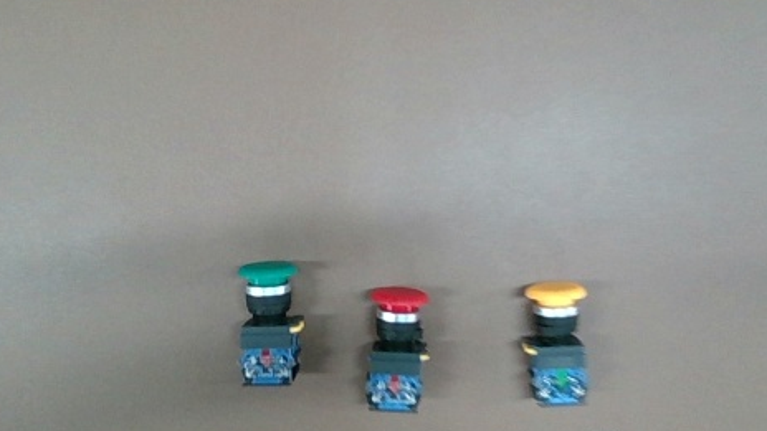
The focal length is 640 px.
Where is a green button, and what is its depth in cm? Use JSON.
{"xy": [275, 271], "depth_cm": 40.7}
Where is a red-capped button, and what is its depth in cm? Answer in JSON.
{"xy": [392, 299], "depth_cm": 41.2}
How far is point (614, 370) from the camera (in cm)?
44.2
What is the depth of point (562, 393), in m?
0.418
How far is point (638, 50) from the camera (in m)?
0.437
